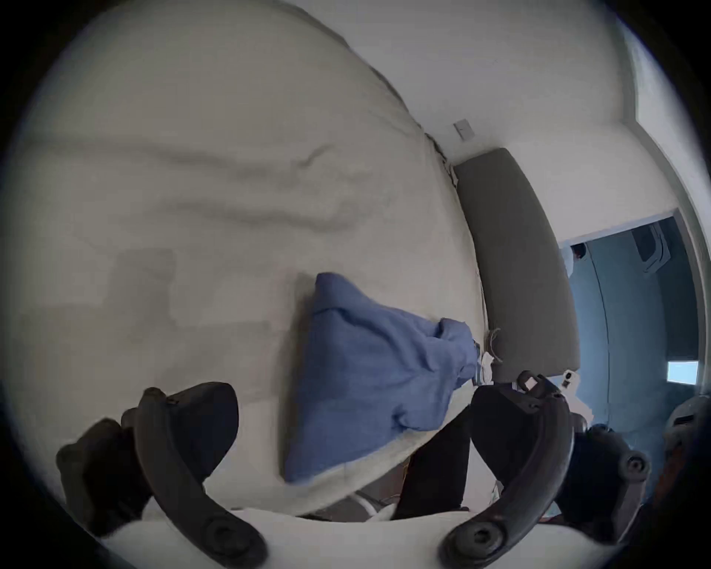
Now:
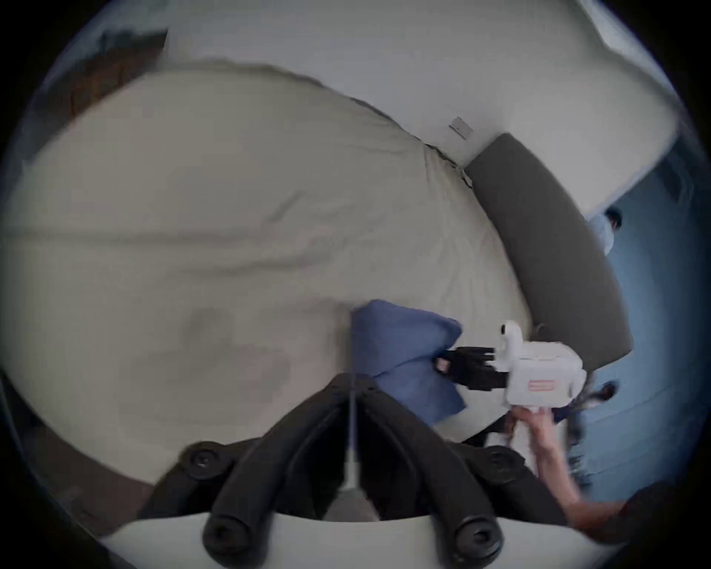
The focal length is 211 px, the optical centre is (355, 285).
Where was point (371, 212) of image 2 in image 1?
[384, 186]
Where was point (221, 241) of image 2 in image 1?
[236, 171]
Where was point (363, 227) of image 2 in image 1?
[378, 199]
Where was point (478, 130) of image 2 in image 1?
[480, 138]
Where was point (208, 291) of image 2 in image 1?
[214, 233]
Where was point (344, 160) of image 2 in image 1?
[365, 125]
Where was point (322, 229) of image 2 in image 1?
[344, 189]
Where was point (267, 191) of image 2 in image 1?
[293, 130]
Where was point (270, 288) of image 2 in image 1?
[291, 244]
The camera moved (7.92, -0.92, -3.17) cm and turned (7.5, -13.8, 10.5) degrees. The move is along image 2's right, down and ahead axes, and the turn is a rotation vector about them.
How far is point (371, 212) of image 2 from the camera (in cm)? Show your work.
In image 1: (384, 186)
Lens distortion: too large to triangulate
Estimated depth ≈ 38.8 cm
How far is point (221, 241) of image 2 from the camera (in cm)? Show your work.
In image 1: (236, 171)
Lens distortion: too large to triangulate
Estimated depth ≈ 21.2 cm
